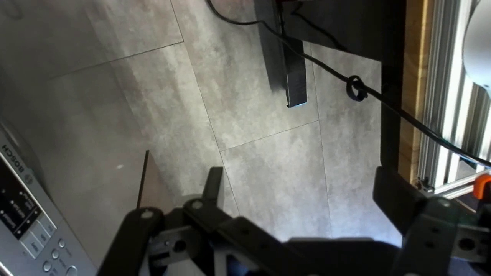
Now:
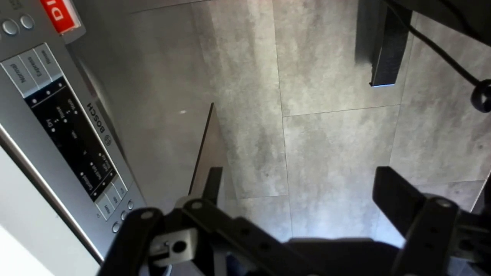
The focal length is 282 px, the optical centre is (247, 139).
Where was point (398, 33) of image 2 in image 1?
[297, 61]
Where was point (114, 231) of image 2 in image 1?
[46, 269]
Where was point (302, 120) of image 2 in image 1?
[238, 151]
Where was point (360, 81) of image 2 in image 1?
[280, 106]
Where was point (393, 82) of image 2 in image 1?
[305, 101]
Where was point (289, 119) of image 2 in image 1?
[227, 152]
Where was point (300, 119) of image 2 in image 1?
[237, 150]
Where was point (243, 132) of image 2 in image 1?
[185, 174]
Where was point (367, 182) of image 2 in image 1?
[312, 196]
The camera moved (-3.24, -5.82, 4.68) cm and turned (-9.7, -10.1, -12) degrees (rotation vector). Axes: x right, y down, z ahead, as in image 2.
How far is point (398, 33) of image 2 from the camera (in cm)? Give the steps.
Match in image 1: (297, 61)
Lens distortion: small
With the camera's turn undone = (297, 61) rotated by (9.7, 10.1, 12) degrees = (378, 20)
Shift in x = 378 − 398 = -20 px
Pixels from centre = 378 − 247 = 131 px
Depth = (focal length × move right − pixels from centre × move ahead) ÷ shift = (282 × (-3.24) − 131 × 4.68) ÷ (-20) = (-913.68 − 613.08) ÷ (-20) = -1526.76 ÷ (-20) = 76.3 cm
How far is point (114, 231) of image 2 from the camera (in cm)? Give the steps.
Match in image 1: (46, 269)
Lens distortion: small
With the camera's turn undone = (46, 269) rotated by (9.7, 10.1, 12) degrees = (106, 173)
Shift in y = 173 − 231 = -58 px
Pixels from centre = 173 − 139 = 34 px
Depth = (focal length × move down − pixels from centre × move ahead) ÷ shift = (282 × (-5.82) − 34 × 4.68) ÷ (-58) = (-1641.24 − 159.12) ÷ (-58) = -1800.36 ÷ (-58) = 31.0 cm
